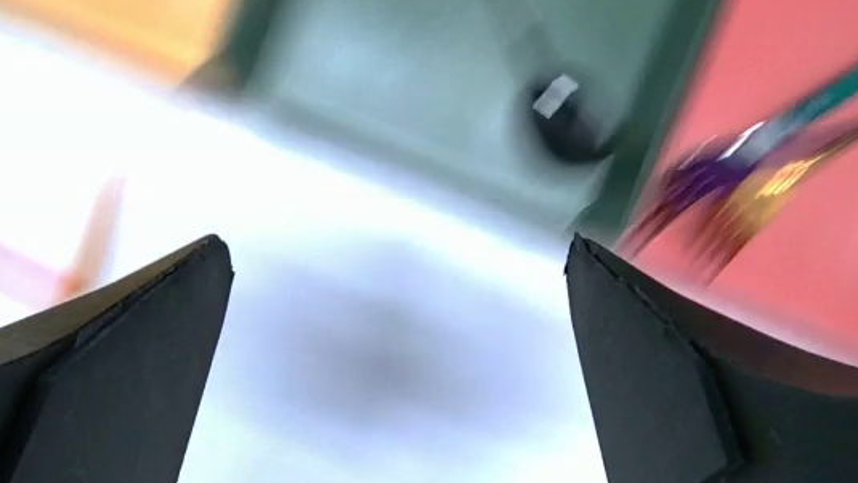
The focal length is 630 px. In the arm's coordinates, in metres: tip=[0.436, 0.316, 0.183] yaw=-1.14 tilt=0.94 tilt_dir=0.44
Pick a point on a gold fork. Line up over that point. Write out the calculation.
Gold fork: pixel (764, 193)
Going straight down, the gripper lands at: (415, 232)
Error right in the picture ≈ 0.175 m
Error up in the picture ≈ 0.021 m
Picture right, in the arm's axes = (cos(yaw), sin(yaw)) = (cos(-1.14), sin(-1.14)) = (0.418, -0.909)
Picture up, in the arm's axes = (-sin(yaw), cos(yaw)) = (0.909, 0.418)
Move = error right × picture right + error up × picture up = 0.175 × (0.418, -0.909) + 0.021 × (0.909, 0.418) = (0.092, -0.150) m
Target = tip + move = (0.436, 0.316) + (0.092, -0.150) = (0.528, 0.166) m
Distance to move = √(0.092² + (-0.150)²) = 0.176 m
Lined up already (within 0.02 m)? 0.176 ≥ 0.02, so no
